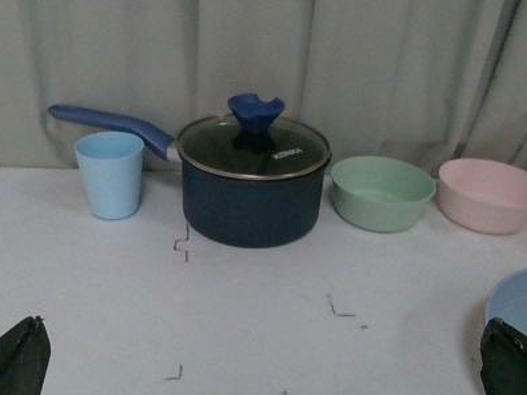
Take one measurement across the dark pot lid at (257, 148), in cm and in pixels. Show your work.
True size ~ 16.4 cm
Edge pixels: (177, 144), (329, 152)
Size in pixels = sqrt((329 - 177)**2 + (152 - 144)**2) = 152 px
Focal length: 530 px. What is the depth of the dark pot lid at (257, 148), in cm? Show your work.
Depth = focal length * true size / size in pixels = 530 * 16.4 / 152 = 57.2 cm
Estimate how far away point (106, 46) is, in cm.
60.8
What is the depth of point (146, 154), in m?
0.700
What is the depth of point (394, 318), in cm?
49.1
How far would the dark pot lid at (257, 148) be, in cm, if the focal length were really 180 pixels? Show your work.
Depth = focal length * true size / size in pixels = 180 * 16.4 / 152 = 19.4 cm
